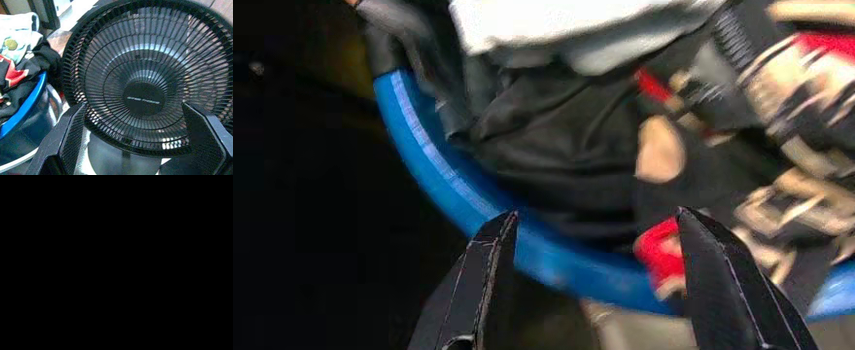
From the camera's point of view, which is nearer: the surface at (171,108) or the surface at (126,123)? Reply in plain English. Looking at the surface at (171,108) and the surface at (126,123), the camera sits closer to the surface at (171,108).
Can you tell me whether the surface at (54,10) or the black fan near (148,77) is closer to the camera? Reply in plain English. Comparing the surface at (54,10) and the black fan near (148,77), the smaller distance from the camera belongs to the black fan near (148,77).
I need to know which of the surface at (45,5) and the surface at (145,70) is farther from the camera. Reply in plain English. Depth comparison of the surface at (45,5) and the surface at (145,70): the farther is the surface at (45,5).
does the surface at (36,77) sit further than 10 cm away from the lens yes
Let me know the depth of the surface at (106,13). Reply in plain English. In this image, the depth of the surface at (106,13) is roughly 22.8 cm.
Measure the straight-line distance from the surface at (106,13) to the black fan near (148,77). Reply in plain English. The 3D distance between the surface at (106,13) and the black fan near (148,77) comes to 11.9 cm.
